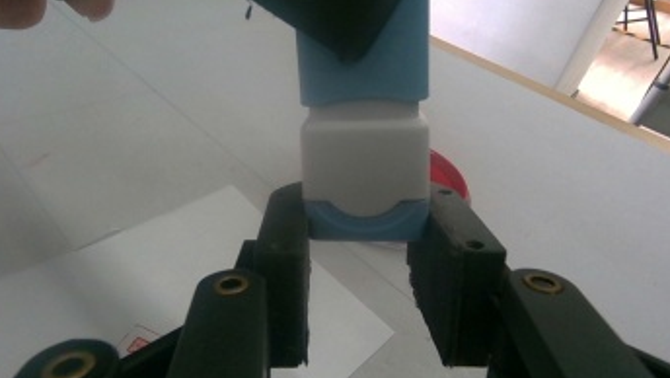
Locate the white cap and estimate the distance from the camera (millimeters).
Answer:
[363, 154], 81 millimeters

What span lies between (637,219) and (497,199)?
92 mm

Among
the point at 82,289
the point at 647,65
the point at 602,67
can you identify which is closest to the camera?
the point at 82,289

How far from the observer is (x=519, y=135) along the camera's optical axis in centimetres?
31.8

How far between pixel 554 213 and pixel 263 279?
8.86 inches

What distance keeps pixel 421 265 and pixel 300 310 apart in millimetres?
31

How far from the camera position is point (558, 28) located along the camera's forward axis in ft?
4.751

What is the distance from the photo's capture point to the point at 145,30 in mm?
331

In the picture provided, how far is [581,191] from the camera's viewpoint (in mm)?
273

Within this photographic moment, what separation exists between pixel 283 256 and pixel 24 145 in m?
0.198

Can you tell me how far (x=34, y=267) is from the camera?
151mm

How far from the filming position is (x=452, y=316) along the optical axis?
0.247ft

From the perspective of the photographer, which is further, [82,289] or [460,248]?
[82,289]

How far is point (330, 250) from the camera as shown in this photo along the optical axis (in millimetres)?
189

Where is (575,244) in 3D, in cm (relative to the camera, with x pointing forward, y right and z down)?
(22.8, 12.8, 3.0)

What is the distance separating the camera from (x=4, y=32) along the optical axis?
28.3cm

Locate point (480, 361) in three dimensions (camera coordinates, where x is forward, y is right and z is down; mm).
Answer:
(77, 26, 31)

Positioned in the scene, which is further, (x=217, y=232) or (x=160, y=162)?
(x=160, y=162)
